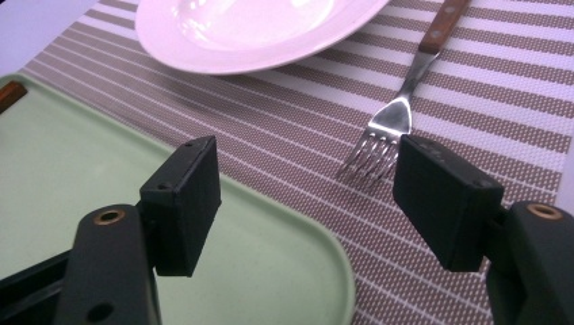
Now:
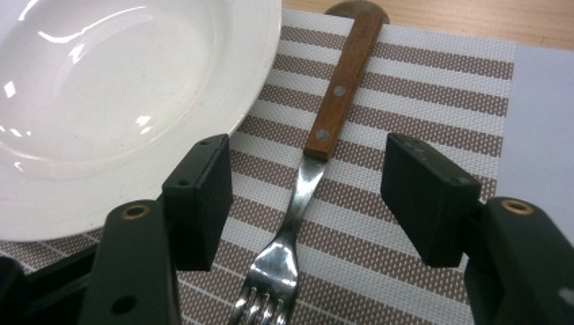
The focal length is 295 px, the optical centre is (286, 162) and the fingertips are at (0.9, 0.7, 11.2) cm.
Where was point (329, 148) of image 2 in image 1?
[441, 41]
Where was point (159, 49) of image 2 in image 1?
out of view
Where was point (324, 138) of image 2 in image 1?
[437, 36]
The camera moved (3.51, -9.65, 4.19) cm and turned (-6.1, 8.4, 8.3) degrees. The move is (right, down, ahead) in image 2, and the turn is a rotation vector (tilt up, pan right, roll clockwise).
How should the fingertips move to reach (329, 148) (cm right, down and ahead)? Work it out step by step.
Match in image 1: (441, 41)
Lens distortion: small
With the camera's turn undone = (441, 41) rotated by (6.1, -8.4, -8.3) degrees = (375, -7)
Parallax in y = -7 - 148 = -155 px
Pixels from centre = -7 - 162 = -169 px
Depth = (focal length × move down - pixels from centre × move ahead) / parallax = (295 × (-9.65) - (-169) × 4.19) / (-155) = (-2846.75 - (-708.11)) / (-155) = -2138.64 / (-155) = 13.8 cm
Right of the camera = (x - centre x) × depth / focal length = (329 - 286) × 13.8 / 295 = 2.0 cm
Down from the camera = (y - centre y) × depth / focal length = (148 - 162) × 13.8 / 295 = -0.7 cm
From the fingertips = (right, down, depth) - fingertips = (2.0, -0.7, 13.8) - (0.9, 0.7, 11.2) = (1.1, -1.4, 2.6) cm
Would closing now pinch that exact spot? no
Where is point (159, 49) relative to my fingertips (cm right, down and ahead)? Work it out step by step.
Match in image 1: out of view, so can't triangulate
Depth ≈ 18.7 cm
Right of the camera = (x - centre x) × depth / focal length = (159 - 286) × 18.7 / 295 = -8.1 cm
Down from the camera = (y - centre y) × depth / focal length = (49 - 162) × 18.7 / 295 = -7.2 cm
From the fingertips = (right, down, depth) - fingertips = (-8.1, -7.2, 18.7) - (0.9, 0.7, 11.2) = (-9.0, -7.9, 7.5) cm
Would closing now pinch that exact spot? no
